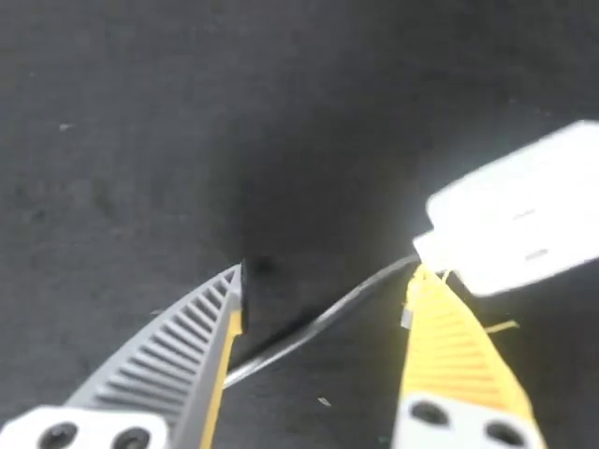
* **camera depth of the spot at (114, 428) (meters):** 0.069
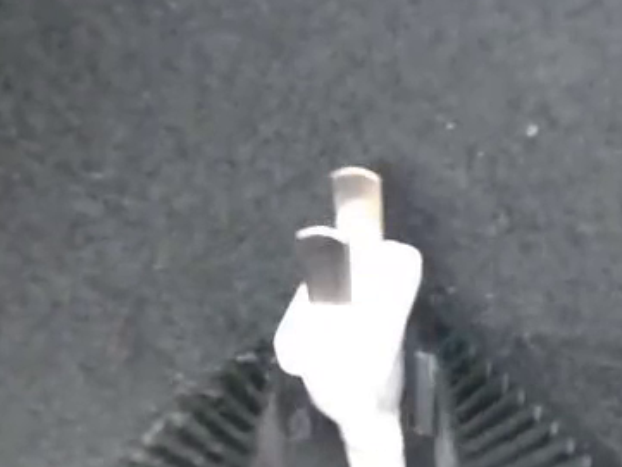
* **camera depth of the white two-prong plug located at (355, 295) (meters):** 0.105
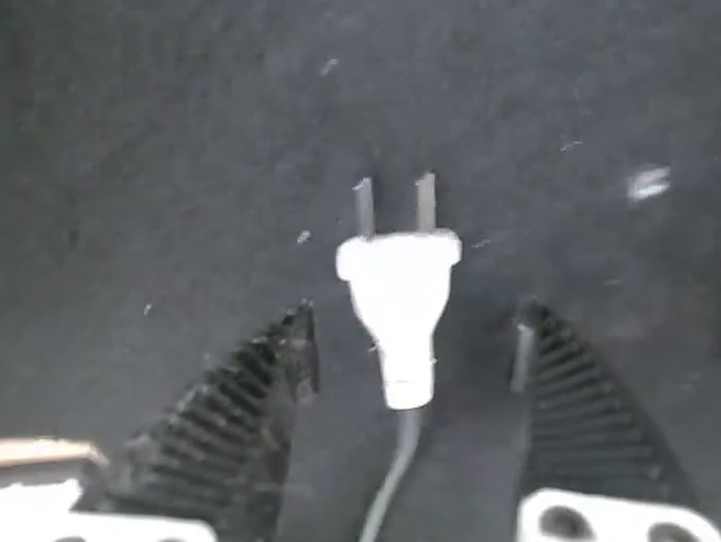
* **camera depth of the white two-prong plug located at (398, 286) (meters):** 0.128
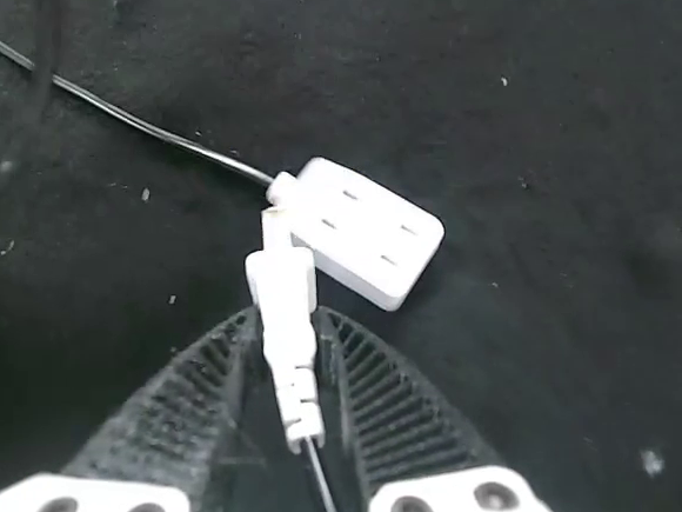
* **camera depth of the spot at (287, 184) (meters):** 0.174
